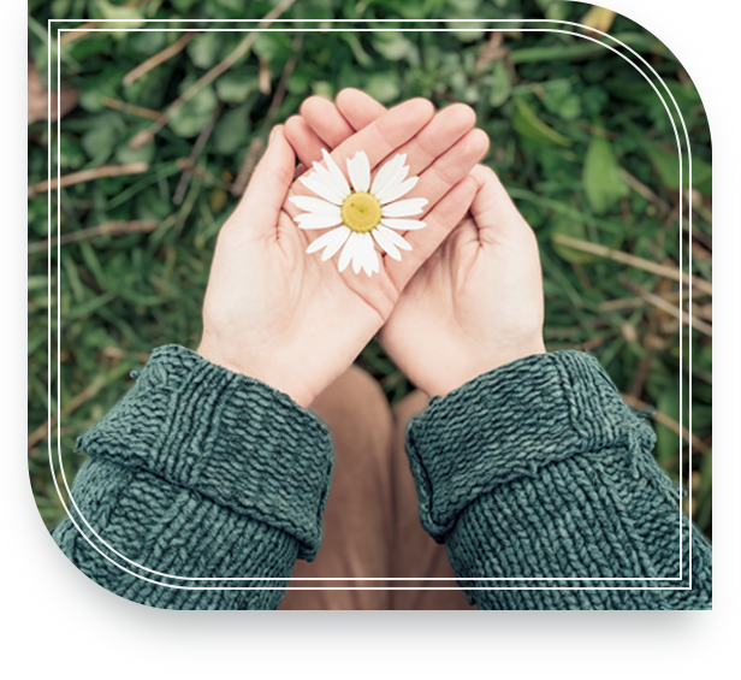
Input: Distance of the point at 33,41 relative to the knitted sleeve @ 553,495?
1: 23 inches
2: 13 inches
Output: 2
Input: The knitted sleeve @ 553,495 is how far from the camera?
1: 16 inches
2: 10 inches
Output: 1
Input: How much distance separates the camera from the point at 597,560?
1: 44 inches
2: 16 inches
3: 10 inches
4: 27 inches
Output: 2
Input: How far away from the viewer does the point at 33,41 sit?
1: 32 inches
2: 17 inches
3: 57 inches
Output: 2
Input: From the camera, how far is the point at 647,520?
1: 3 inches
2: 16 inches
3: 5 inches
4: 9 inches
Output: 2
